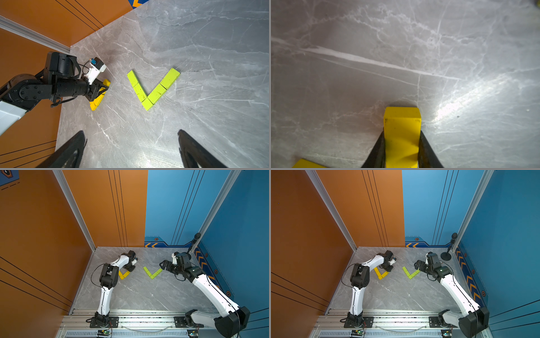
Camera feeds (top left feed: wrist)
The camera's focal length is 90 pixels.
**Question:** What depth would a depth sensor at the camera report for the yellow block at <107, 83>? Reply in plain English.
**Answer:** The camera is 44.3 cm from the yellow block at <107, 83>.

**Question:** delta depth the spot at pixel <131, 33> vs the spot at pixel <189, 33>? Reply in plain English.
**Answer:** Looks like 13.6 cm.

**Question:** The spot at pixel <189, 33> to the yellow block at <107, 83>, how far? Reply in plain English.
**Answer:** About 36.3 cm, straight-line.

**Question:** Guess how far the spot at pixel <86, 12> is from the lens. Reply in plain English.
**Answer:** About 49.4 cm.

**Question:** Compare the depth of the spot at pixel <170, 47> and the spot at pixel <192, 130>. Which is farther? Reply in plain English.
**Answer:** The spot at pixel <170, 47> sits farther back.

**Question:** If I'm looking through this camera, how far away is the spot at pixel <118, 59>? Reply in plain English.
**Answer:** It's 45.3 cm away.

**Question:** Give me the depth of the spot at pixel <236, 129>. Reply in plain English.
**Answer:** It's about 21.3 cm away.

